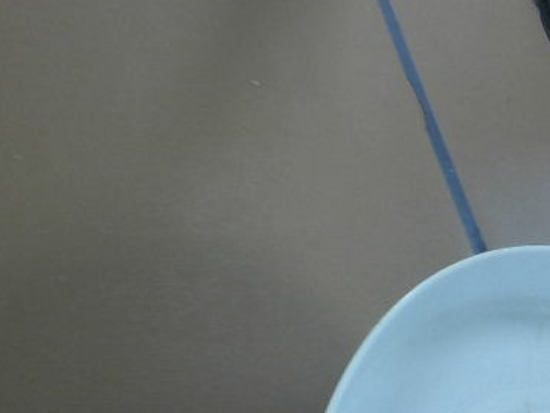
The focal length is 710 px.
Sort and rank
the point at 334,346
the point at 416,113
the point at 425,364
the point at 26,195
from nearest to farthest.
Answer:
the point at 425,364, the point at 26,195, the point at 334,346, the point at 416,113

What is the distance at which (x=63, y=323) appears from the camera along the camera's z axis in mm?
276

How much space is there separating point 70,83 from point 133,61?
1.45 inches

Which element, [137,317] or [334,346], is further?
[334,346]

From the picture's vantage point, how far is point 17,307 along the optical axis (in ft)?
0.893

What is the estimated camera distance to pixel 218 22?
39.6 centimetres

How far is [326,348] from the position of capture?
0.320 m

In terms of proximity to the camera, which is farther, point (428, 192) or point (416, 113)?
point (416, 113)

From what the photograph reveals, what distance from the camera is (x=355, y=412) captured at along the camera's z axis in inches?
7.30

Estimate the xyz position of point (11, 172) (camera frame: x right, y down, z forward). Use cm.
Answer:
(-11.3, -1.4, 29.9)

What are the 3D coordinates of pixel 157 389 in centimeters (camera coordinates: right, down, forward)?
(-4.6, 7.3, 27.8)

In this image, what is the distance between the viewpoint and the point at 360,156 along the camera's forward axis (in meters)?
0.390

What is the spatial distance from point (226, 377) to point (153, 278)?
5.2cm

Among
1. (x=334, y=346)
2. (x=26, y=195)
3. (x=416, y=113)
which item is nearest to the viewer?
(x=26, y=195)

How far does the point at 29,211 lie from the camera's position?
0.294 m

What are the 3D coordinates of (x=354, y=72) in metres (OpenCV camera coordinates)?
(0.047, -0.079, 0.421)

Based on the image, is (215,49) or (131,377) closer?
(131,377)

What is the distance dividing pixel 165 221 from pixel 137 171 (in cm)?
2.8

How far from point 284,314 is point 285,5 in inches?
7.87

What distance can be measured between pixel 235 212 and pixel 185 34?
0.359ft

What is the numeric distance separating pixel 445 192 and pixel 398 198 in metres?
0.034

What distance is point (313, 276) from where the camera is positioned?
33.7 centimetres

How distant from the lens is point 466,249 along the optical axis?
0.388 metres
